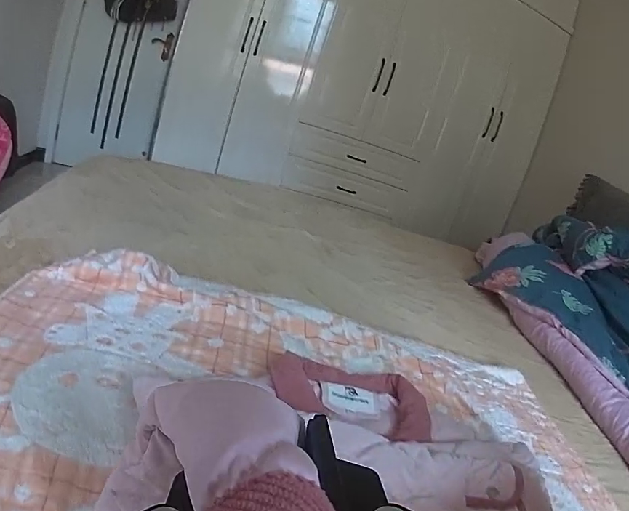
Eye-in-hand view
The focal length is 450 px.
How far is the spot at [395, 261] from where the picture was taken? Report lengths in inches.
56.0 in
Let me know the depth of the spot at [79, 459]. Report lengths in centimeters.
37.1 cm
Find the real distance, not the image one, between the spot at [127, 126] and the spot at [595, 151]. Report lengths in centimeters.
307.3 cm
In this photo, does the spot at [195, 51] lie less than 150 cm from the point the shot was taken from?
no
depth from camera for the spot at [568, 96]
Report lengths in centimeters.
257.7 cm
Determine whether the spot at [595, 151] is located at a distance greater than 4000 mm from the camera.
no
